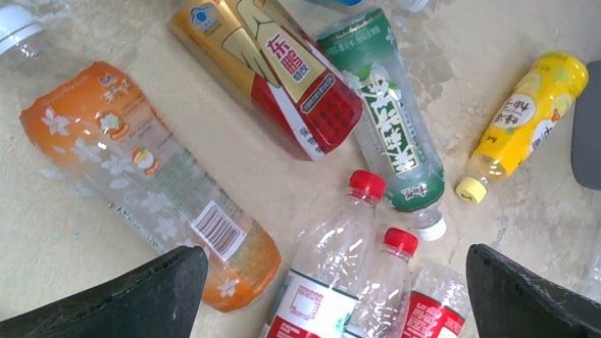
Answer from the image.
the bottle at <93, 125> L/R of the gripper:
left
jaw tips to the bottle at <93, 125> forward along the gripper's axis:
10 cm
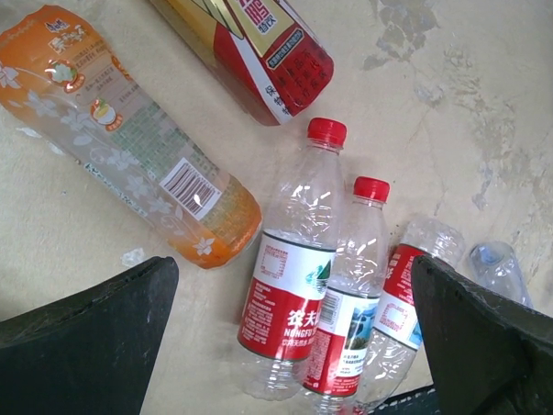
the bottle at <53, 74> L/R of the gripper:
left
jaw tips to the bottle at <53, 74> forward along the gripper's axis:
10 cm
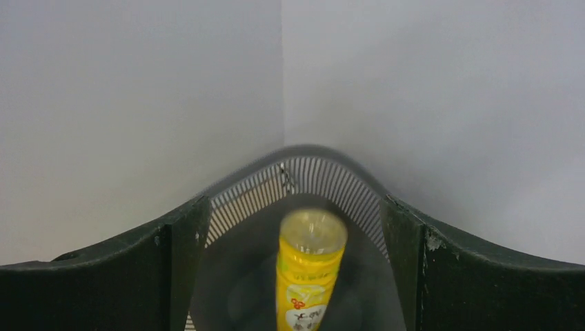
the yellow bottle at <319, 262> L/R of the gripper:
right
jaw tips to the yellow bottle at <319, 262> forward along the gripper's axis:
3 cm
